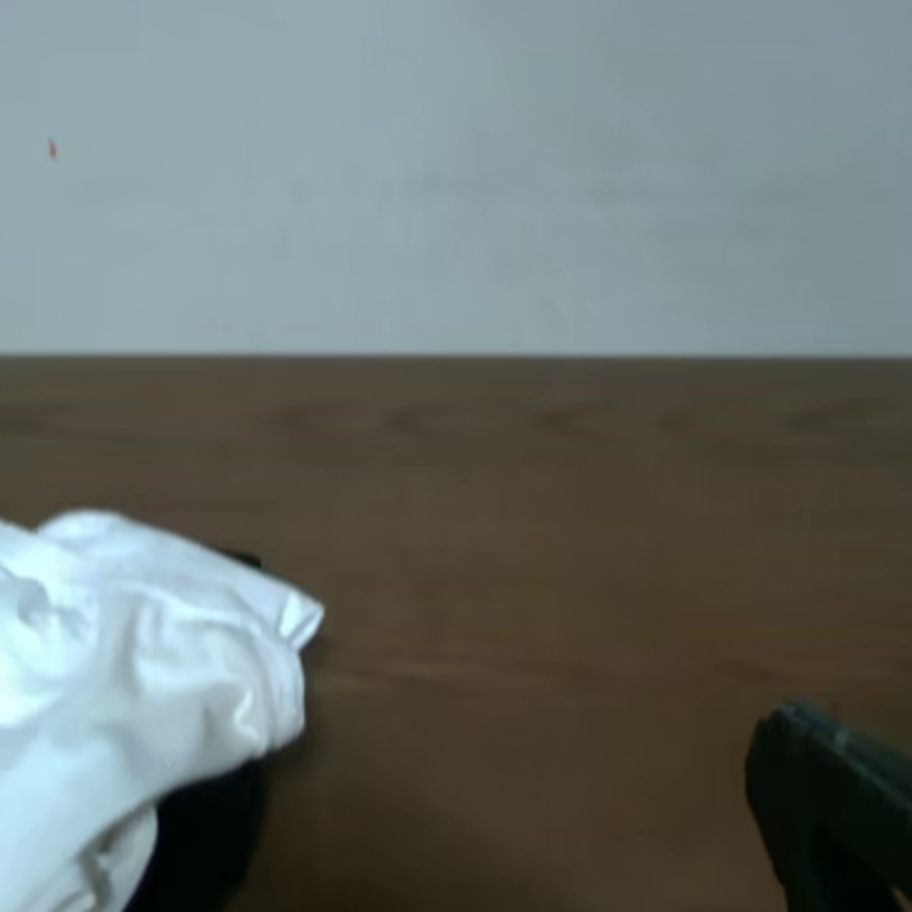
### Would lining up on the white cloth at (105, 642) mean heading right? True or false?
false

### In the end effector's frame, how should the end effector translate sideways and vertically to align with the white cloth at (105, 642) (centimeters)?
10.1 to the left and 13.2 down

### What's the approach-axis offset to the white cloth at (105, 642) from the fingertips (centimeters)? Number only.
18.3

